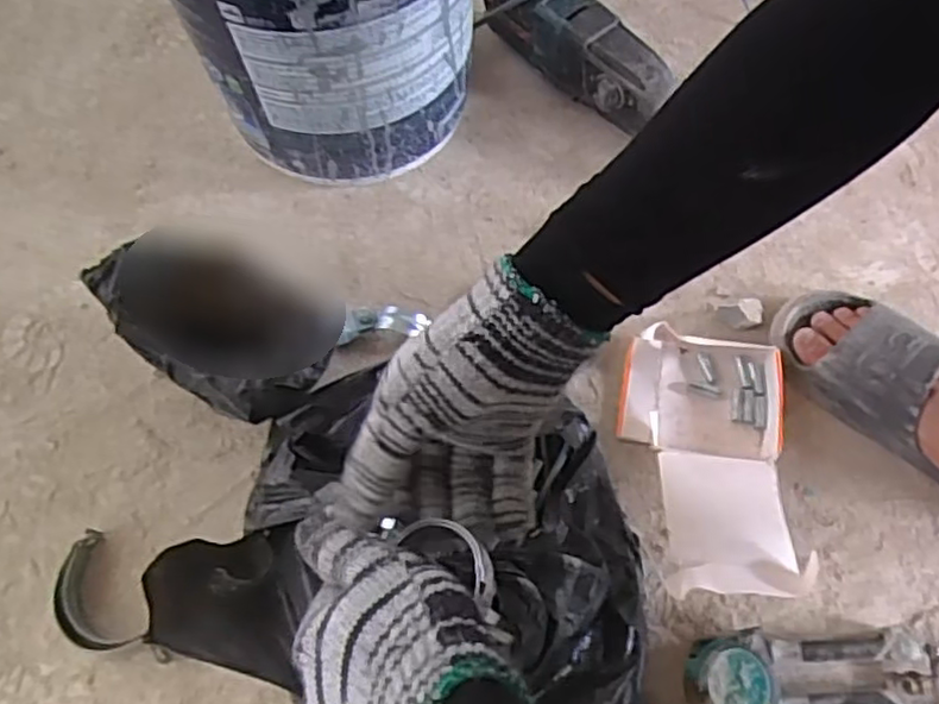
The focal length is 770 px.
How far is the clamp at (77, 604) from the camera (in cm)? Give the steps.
Edge pixels: (89, 530), (163, 662)
True span ≈ 11.8 cm
Span in pixels = √((163 − 89)² + (662 − 530)²) = 151 px
Distance from the camera = focal length × true span ÷ span in pixels = 770 × 11.8 ÷ 151 = 60.2 cm
